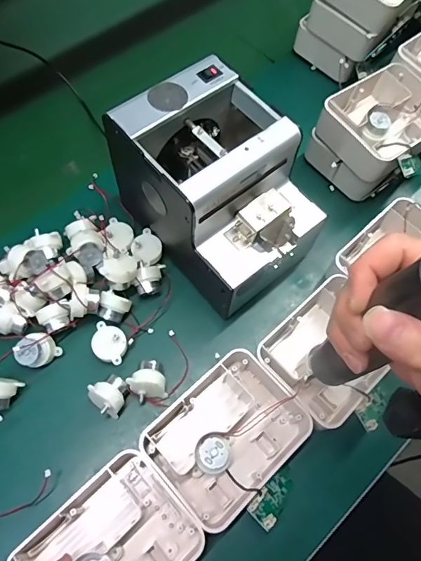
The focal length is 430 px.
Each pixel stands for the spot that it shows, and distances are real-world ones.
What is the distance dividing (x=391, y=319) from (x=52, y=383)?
0.328 m

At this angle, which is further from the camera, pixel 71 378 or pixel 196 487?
pixel 71 378

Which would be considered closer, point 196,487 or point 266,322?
point 196,487

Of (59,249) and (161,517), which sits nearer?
(161,517)

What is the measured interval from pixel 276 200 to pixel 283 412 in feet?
0.654

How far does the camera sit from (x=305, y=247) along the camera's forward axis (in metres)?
0.485

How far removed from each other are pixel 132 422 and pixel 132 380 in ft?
0.147

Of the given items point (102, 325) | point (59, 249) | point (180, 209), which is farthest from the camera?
point (59, 249)

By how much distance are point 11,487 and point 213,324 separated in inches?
9.30

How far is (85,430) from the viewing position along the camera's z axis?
40.2 cm

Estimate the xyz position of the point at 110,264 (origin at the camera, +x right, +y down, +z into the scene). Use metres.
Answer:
(-0.097, -0.016, 0.415)

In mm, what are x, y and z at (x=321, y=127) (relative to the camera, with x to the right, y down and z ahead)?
(123, -169, 474)

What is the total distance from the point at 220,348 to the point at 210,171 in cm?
18.2

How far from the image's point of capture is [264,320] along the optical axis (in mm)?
451

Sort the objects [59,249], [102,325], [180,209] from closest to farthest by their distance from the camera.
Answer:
1. [180,209]
2. [102,325]
3. [59,249]

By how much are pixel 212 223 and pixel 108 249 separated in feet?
0.387

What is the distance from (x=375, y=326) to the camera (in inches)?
7.93

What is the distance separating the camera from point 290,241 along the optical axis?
0.406 m

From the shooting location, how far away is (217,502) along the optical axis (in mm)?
373

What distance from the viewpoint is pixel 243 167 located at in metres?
0.352

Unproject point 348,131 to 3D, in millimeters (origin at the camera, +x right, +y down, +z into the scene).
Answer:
(145, -156, 448)

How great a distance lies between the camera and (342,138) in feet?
1.504

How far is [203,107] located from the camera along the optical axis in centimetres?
41.5
